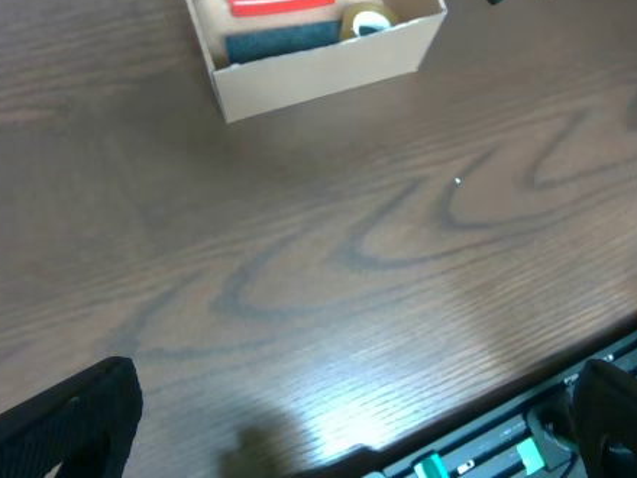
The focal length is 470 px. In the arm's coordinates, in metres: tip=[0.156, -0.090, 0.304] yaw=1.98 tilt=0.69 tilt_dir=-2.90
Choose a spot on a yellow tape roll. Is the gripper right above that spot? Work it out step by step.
Yellow tape roll: at (369, 19)
Spot straight below the gripper: (299, 336)
Error right in the image ≈ 0.051 m
Error up in the image ≈ 0.281 m
Image right, in the arm's axes = (cos(yaw), sin(yaw)) = (cos(1.98), sin(1.98)) = (-0.398, 0.917)
Image up, in the arm's axes = (-sin(yaw), cos(yaw)) = (-0.917, -0.398)
Move = error right × image right + error up × image up = 0.051 × (-0.398, 0.917) + 0.281 × (-0.917, -0.398) = (-0.278, -0.065) m
Target = tip + move = (0.156, -0.090) + (-0.278, -0.065) = (-0.122, -0.155) m
Distance to move = √((-0.278)² + (-0.065)²) = 0.285 m
Lined up (within 0.02 m)? 0.285 ≥ 0.02, so no
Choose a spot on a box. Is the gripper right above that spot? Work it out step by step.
Box: at (259, 86)
Spot straight below the gripper: (299, 336)
Error right in the image ≈ -0.041 m
Error up in the image ≈ 0.197 m
Image right, in the arm's axes = (cos(yaw), sin(yaw)) = (cos(1.98), sin(1.98)) = (-0.398, 0.917)
Image up, in the arm's axes = (-sin(yaw), cos(yaw)) = (-0.917, -0.398)
Move = error right × image right + error up × image up = -0.041 × (-0.398, 0.917) + 0.197 × (-0.917, -0.398) = (-0.164, -0.116) m
Target = tip + move = (0.156, -0.090) + (-0.164, -0.116) = (-0.008, -0.206) m
Distance to move = √((-0.164)² + (-0.116)²) = 0.201 m
Lined up (within 0.02 m)? 0.201 ≥ 0.02, so no
